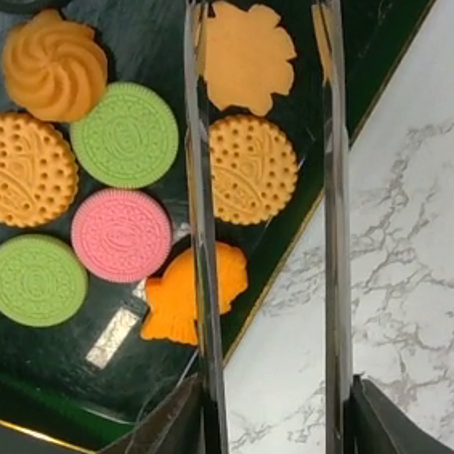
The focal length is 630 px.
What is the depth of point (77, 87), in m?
0.245
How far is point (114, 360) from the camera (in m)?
0.316
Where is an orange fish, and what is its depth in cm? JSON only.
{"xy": [170, 316], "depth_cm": 29.7}
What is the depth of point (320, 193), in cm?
27.7
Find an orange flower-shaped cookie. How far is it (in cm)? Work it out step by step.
Position in the image: (249, 52)
Edges: (245, 107), (253, 5)
Size in the image = sqrt((253 - 245)^2 + (107 - 5)^2) = 102 px
True size: about 4.0 cm
Distance from the camera = focal length * true size / size in the image = 630 * 4.0 / 102 = 24.7 cm
